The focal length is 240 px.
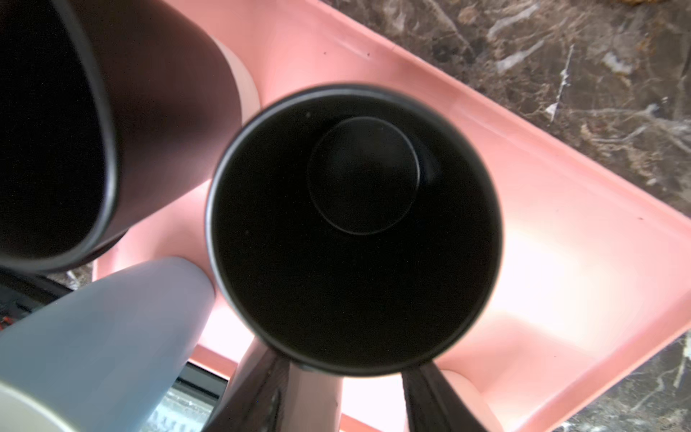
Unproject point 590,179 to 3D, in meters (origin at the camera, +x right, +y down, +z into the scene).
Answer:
(0.140, -0.019, 0.138)

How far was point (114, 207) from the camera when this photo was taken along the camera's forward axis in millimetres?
62

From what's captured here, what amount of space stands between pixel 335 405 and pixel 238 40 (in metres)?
0.213

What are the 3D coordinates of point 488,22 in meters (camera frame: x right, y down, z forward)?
(0.073, -0.093, 0.124)

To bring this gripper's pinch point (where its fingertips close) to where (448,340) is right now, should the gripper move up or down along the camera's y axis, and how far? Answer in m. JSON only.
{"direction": "up", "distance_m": 0.018}

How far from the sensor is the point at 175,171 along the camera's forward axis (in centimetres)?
8.1

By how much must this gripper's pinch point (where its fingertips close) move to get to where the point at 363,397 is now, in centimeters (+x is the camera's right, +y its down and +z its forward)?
(1.7, 10.6, 12.7)

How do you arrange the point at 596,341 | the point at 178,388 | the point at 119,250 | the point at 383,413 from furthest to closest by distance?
1. the point at 178,388
2. the point at 383,413
3. the point at 119,250
4. the point at 596,341

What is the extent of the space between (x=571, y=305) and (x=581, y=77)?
0.450 ft

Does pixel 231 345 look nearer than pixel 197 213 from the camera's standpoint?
No

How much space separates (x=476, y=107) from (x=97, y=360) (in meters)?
0.220

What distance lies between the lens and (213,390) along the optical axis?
0.797ft

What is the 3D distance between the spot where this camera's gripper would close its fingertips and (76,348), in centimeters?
12.4

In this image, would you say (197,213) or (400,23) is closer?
(400,23)

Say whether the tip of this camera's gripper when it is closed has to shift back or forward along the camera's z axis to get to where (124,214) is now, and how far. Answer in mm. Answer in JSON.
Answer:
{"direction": "back", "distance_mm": 27}

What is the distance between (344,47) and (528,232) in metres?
0.153

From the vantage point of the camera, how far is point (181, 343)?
0.514 feet

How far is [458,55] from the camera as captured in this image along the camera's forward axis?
13.0 cm

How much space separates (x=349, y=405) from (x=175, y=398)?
185 millimetres

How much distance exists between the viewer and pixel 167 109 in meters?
0.070

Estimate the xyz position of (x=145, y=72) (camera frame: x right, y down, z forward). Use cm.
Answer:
(-5.2, -3.4, 6.2)

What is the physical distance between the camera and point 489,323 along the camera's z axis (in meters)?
0.180

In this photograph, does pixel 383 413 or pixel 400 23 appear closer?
pixel 400 23

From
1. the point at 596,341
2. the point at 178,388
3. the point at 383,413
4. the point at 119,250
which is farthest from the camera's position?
the point at 178,388

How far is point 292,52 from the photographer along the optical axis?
13.5 centimetres

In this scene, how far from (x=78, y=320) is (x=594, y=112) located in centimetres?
28.7

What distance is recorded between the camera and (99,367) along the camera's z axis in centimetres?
11.2
